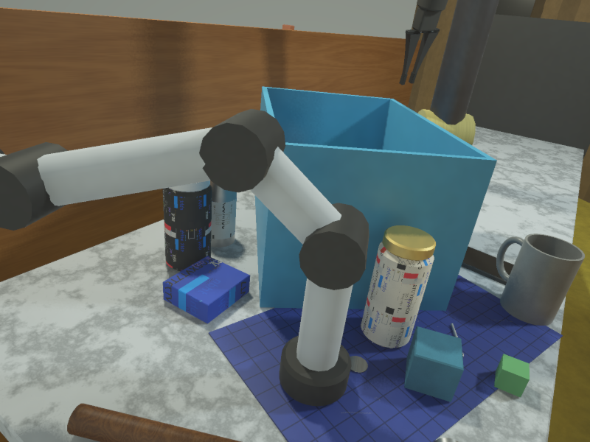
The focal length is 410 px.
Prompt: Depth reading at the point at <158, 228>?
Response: 0.694 m

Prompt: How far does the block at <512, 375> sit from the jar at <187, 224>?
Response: 0.426 m

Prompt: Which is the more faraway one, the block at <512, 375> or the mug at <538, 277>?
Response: the mug

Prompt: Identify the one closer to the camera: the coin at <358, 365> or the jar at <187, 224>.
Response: the coin

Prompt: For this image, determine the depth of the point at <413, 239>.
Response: 0.445 m

